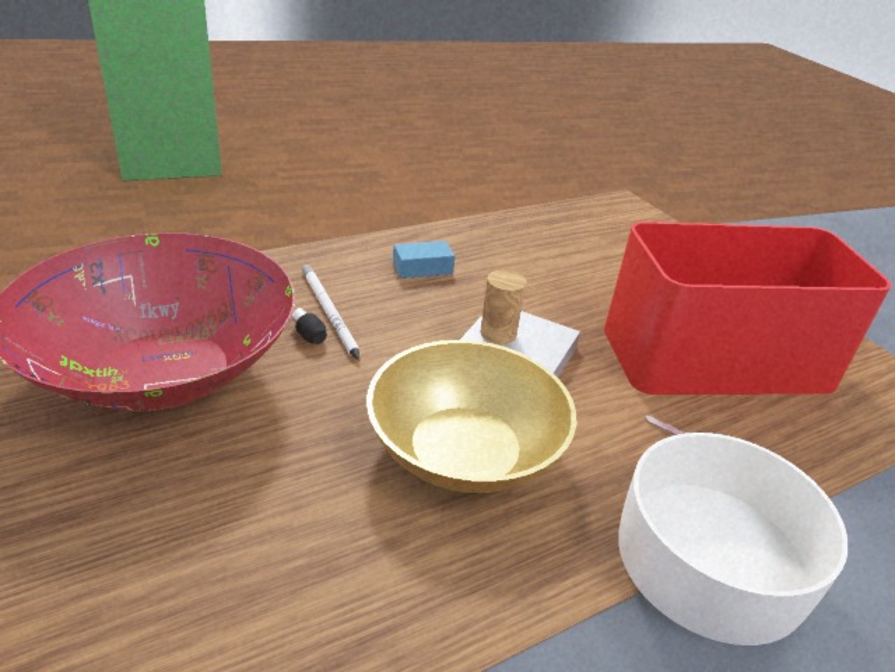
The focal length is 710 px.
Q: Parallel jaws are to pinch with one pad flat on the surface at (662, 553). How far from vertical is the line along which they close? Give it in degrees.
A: Around 89 deg
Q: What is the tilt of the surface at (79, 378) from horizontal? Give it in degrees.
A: Around 43 deg
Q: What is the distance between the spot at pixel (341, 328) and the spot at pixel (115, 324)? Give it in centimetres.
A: Around 16 cm
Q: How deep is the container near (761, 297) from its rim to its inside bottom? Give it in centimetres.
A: Around 9 cm
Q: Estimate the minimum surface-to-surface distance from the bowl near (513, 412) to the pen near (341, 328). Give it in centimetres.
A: Around 5 cm
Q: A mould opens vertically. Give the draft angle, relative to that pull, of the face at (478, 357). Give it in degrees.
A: Around 23 deg
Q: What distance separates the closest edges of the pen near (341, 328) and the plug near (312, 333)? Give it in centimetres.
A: Around 1 cm
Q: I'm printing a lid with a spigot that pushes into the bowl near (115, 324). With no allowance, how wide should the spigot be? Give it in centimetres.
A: Around 17 cm
